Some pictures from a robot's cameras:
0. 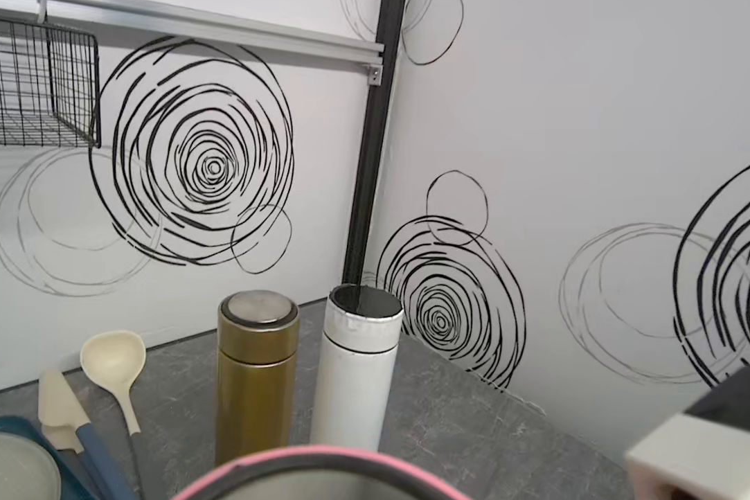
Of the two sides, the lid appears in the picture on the left.
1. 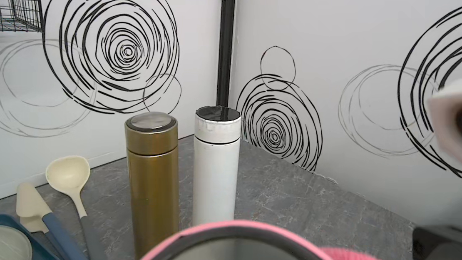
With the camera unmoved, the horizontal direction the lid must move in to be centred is right.
